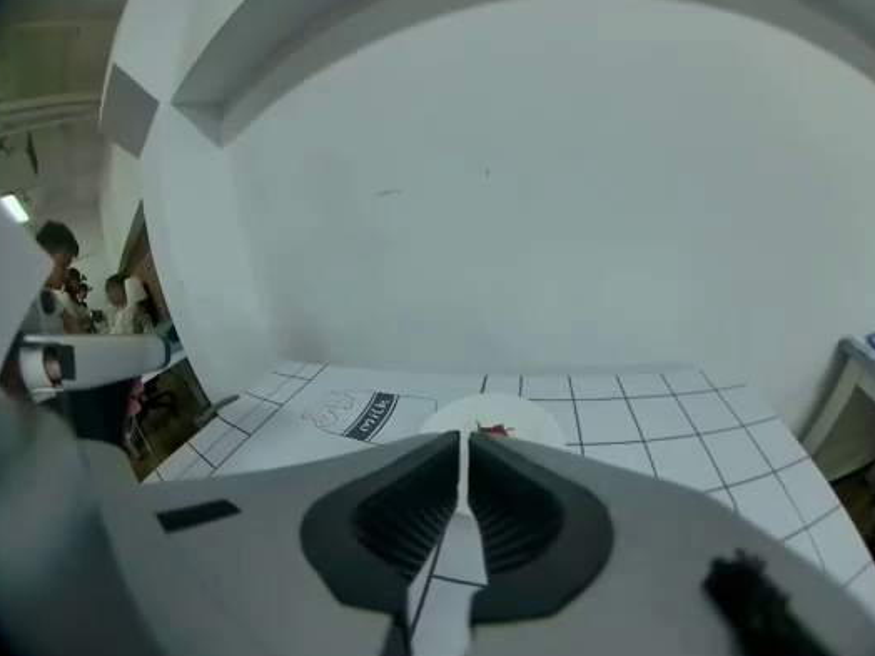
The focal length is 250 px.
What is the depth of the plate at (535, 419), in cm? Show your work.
Physical size ≈ 13.4 cm
Edge pixels: (438, 410), (558, 424)
Size in the image = √((558 - 438)² + (424 - 410)²) = 121 px
Distance from the camera = focal length · physical size / size in the image = 250 · 13.4 / 121 = 27.7 cm
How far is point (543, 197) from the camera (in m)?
0.343
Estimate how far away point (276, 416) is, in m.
0.290
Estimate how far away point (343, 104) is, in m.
0.360
